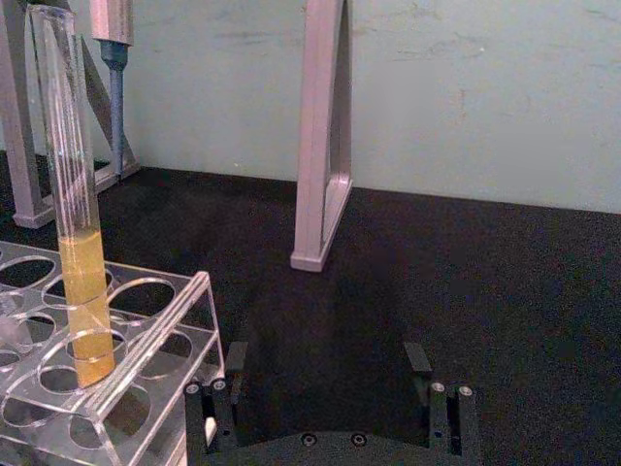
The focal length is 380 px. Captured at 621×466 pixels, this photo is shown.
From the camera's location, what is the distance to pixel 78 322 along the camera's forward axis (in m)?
0.163

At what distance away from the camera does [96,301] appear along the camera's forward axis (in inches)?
6.99

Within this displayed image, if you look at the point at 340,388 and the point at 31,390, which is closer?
the point at 31,390

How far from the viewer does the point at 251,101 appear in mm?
438

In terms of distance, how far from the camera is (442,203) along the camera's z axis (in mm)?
415

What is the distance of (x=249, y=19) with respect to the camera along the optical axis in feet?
1.301

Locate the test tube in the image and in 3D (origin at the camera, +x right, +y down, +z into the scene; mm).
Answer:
(77, 244), at (-108, 5, 178)

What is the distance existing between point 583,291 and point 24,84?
0.497m

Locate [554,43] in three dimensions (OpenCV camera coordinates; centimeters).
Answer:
(22.5, -17.4, 34.6)

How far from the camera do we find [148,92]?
0.462m

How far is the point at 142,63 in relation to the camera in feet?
1.462

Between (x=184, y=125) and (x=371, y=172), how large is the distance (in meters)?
0.236

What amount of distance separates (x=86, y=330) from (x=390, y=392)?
6.17 inches

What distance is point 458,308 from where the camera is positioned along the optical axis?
272 millimetres

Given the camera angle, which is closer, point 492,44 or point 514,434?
point 514,434

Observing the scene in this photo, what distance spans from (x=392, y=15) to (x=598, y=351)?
1.072ft

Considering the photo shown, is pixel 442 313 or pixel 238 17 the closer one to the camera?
pixel 442 313

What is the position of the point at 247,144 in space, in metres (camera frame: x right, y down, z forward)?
(-0.073, -0.109, 0.466)
